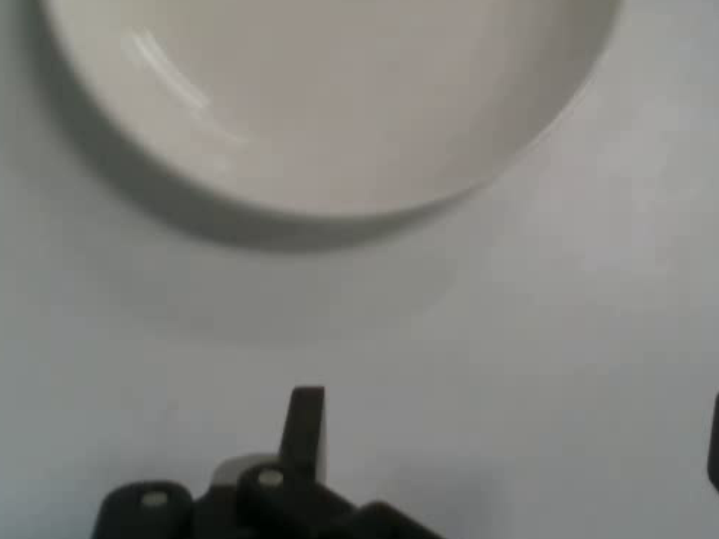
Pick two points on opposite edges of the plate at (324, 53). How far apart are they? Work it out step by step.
Actual size ≈ 16.6 cm
Edges: (54, 84), (580, 84)
Size in pixels = 580 - 54 = 526 px
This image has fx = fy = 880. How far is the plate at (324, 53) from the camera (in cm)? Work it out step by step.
Depth = focal length · actual size / size in pixels = 880 · 16.6 / 526 = 27.8 cm
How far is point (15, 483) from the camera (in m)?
0.271
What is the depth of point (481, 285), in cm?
29.0
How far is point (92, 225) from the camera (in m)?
0.282
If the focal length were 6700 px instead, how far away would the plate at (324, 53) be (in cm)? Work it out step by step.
Depth = focal length · actual size / size in pixels = 6700 · 16.6 / 526 = 211.4 cm
